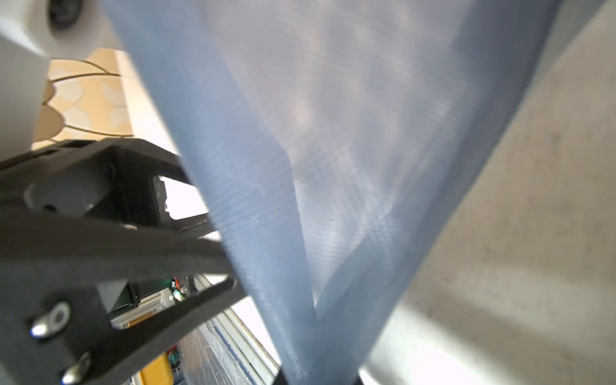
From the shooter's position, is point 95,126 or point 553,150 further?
point 95,126

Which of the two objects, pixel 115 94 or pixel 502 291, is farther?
pixel 115 94

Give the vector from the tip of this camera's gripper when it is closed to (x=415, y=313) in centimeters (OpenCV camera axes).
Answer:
(4.7, 0.3, 0.4)

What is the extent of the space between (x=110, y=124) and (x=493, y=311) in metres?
0.808

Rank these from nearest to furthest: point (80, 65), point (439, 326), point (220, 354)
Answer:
1. point (439, 326)
2. point (220, 354)
3. point (80, 65)

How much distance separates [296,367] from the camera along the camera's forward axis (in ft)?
0.201

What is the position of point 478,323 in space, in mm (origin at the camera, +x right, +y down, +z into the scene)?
(63, 48, 82)

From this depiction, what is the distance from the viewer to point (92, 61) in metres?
0.525

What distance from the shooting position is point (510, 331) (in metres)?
0.076

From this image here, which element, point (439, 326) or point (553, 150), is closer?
point (553, 150)

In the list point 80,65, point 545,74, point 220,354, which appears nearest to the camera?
point 545,74

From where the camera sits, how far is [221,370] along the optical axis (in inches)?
13.55

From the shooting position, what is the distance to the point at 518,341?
0.075 metres

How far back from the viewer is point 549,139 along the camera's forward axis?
0.060 metres

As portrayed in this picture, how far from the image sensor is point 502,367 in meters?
0.080

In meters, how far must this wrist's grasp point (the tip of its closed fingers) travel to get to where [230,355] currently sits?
0.281

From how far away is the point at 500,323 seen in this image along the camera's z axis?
0.077 metres

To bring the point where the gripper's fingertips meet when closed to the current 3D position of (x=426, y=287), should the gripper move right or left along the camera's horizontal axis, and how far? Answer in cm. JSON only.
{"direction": "right", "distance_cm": 4.9}

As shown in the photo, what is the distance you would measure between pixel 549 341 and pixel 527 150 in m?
0.058

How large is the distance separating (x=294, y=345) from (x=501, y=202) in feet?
0.261

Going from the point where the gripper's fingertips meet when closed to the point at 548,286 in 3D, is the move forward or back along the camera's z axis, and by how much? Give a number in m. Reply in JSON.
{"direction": "back", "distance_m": 0.029}

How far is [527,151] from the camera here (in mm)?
64

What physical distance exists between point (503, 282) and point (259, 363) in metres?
0.248

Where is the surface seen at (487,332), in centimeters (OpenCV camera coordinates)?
(6.5, 5.0, 8.1)

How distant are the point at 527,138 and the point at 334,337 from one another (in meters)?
0.083

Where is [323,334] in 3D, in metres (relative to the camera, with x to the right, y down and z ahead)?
(0.004, 0.049, 0.077)
